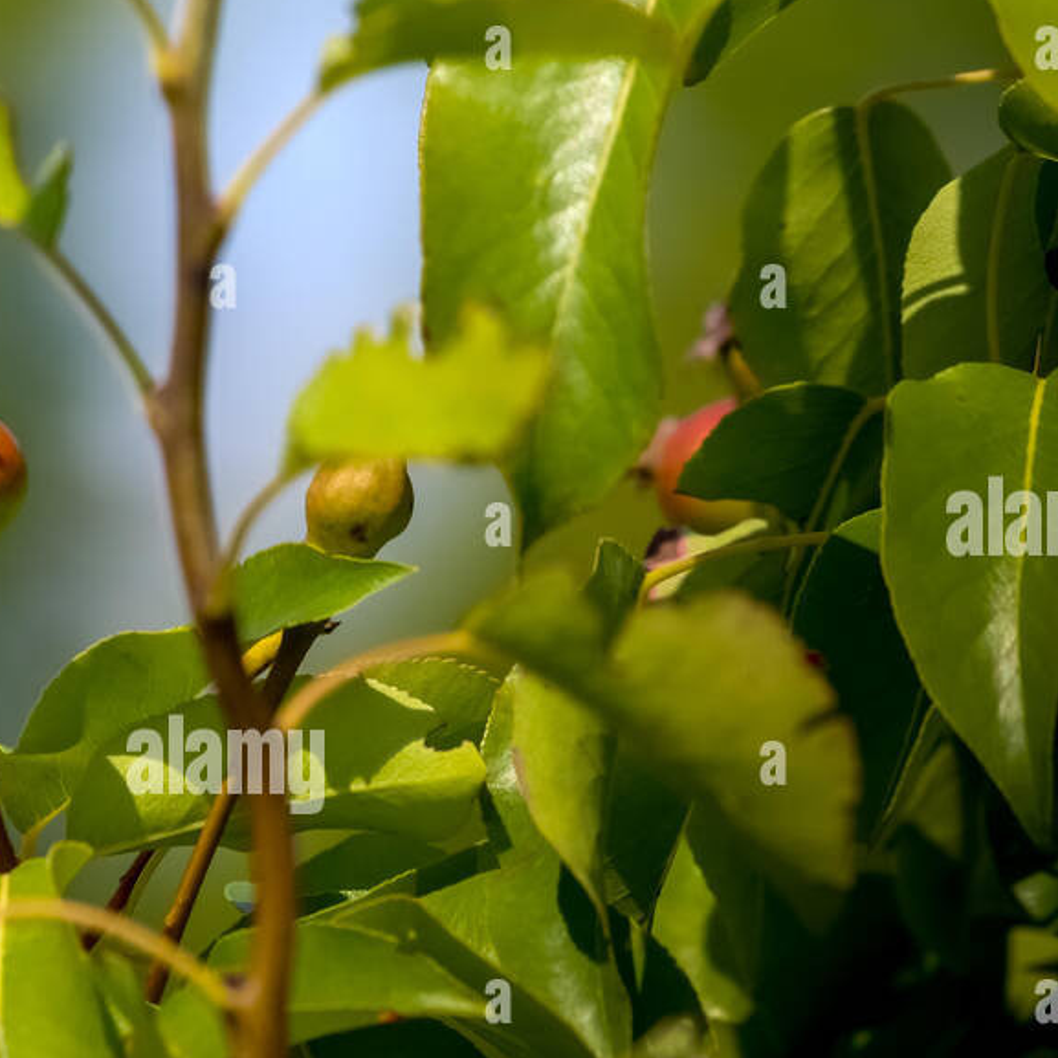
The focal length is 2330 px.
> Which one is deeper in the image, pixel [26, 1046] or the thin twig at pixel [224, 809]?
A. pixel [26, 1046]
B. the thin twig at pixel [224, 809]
B
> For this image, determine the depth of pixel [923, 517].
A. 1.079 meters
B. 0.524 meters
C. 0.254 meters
C
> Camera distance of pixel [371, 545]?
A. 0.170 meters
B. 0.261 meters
B
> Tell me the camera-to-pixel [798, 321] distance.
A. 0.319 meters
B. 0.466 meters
A
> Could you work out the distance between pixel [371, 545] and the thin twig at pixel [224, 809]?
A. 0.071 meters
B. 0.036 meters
B
